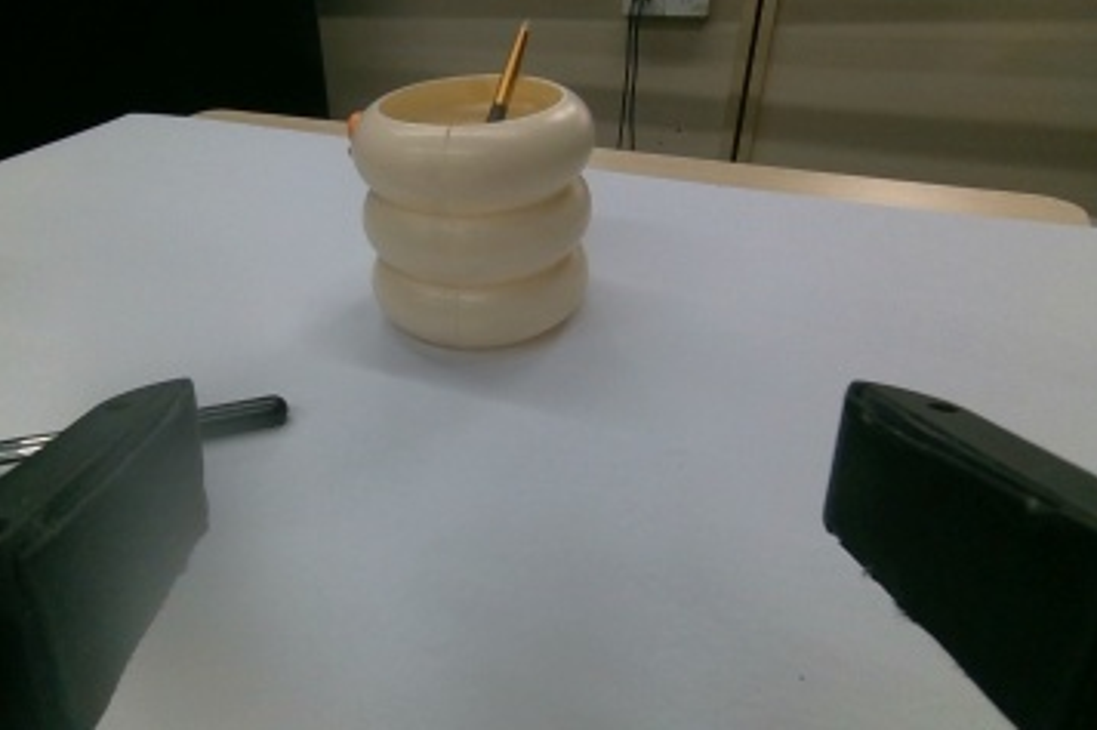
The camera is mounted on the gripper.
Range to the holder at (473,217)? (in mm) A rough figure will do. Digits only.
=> 262
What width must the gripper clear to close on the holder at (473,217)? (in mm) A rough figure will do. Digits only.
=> 95
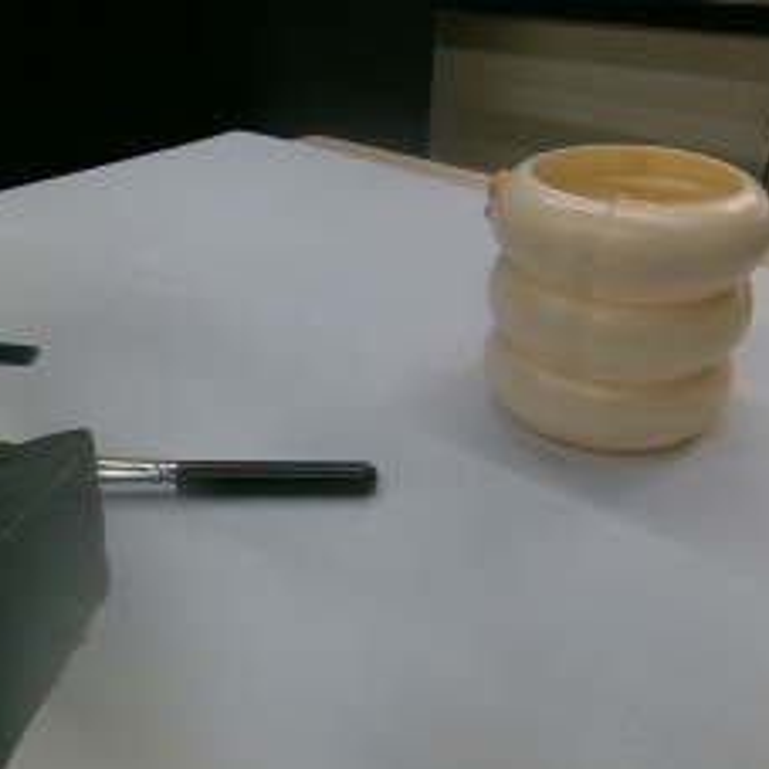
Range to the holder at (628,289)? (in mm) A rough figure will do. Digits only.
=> 248
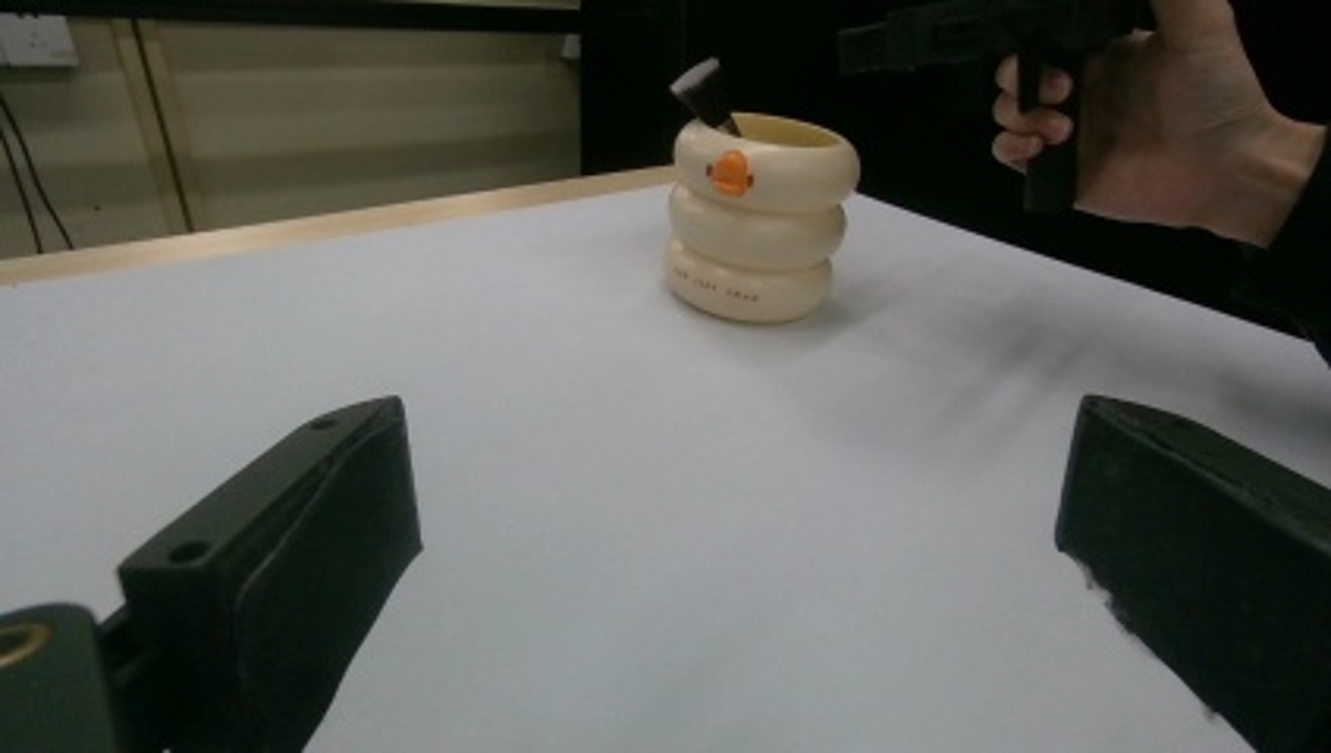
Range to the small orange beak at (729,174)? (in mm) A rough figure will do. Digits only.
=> 340
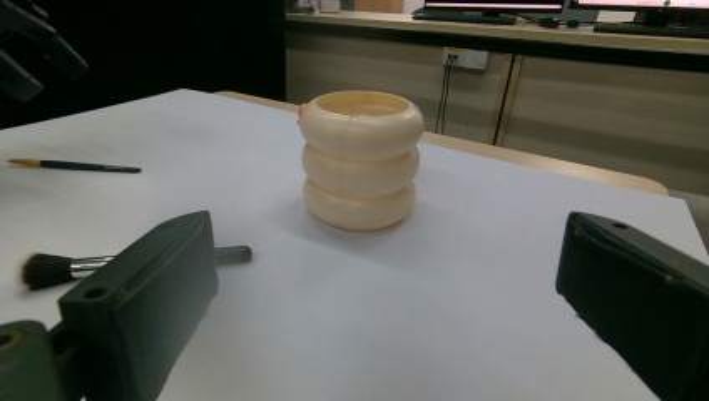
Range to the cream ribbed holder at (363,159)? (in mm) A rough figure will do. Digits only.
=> 273
